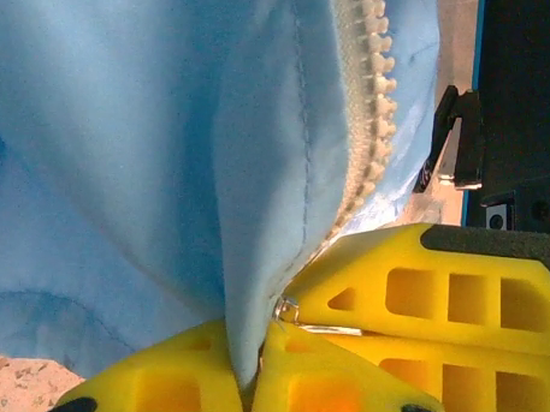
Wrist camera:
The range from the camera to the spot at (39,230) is 15.8 centimetres.
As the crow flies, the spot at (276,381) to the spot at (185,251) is 4.0 centimetres.
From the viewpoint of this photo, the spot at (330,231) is 9.2 centimetres away.
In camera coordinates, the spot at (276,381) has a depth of 7.1 centimetres.
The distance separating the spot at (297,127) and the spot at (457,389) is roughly 6.5 centimetres.
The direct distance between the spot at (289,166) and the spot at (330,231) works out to 1.6 centimetres.
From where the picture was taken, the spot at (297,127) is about 8.4 centimetres away.
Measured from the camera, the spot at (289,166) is 8.4 centimetres away.
